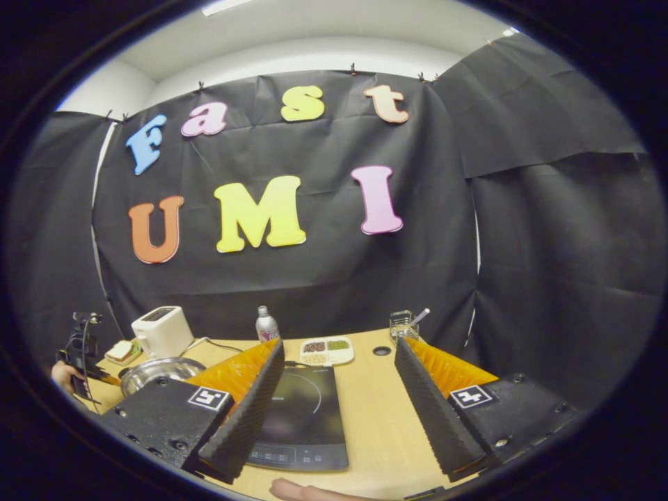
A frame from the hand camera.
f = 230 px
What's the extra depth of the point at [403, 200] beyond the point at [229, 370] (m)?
0.732 metres.
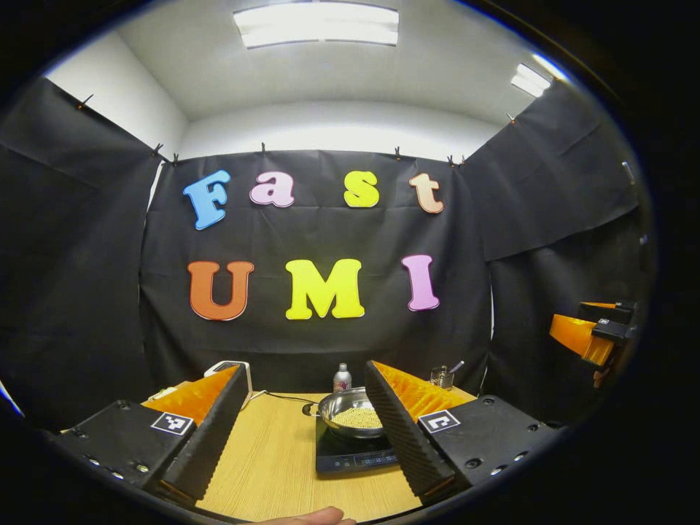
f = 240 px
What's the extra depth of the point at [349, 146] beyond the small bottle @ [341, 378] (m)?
0.662 metres.
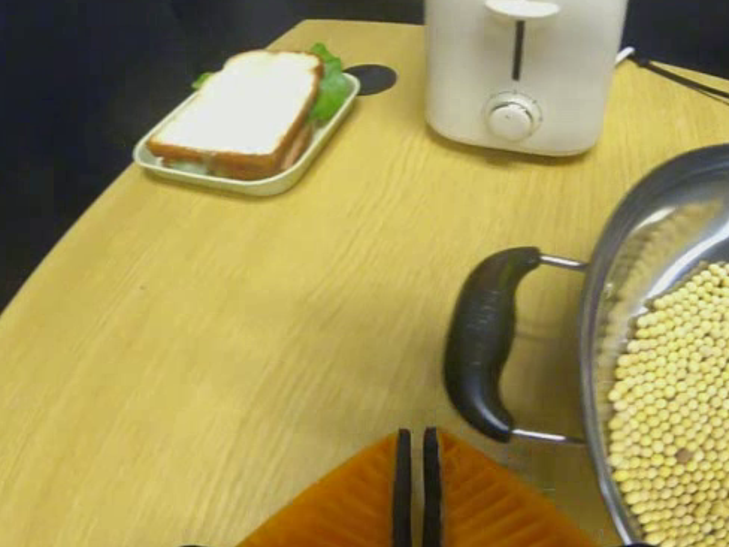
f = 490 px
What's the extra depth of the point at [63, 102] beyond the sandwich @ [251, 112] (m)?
0.161 metres.
